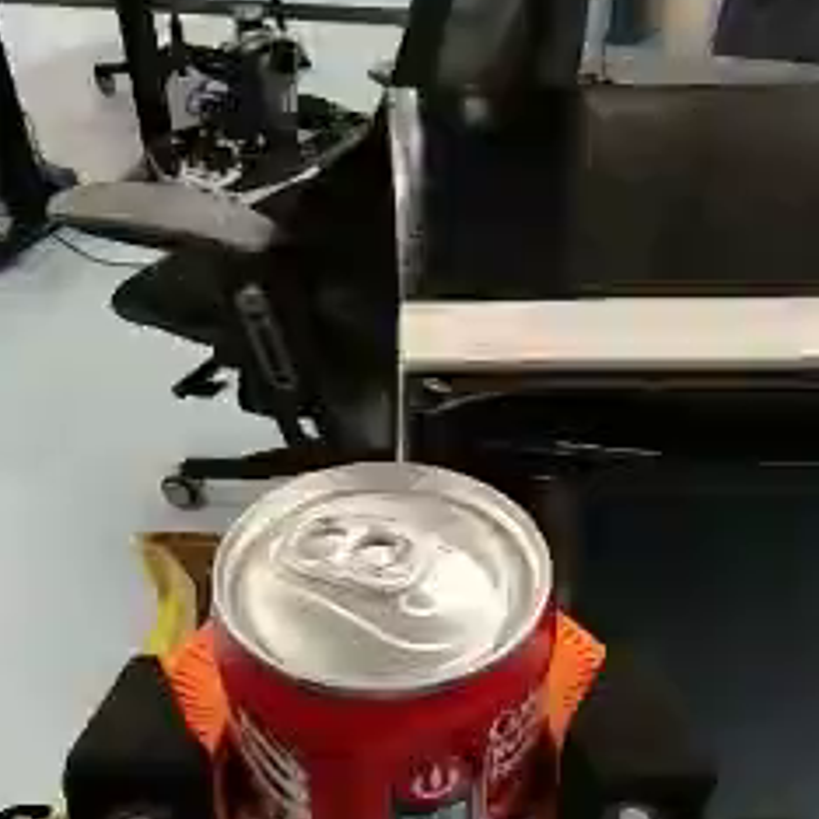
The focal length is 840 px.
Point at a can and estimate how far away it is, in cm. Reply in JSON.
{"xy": [379, 589], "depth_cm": 13.7}
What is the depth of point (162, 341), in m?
1.886
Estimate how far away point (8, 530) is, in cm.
141.8
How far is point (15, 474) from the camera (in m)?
1.532
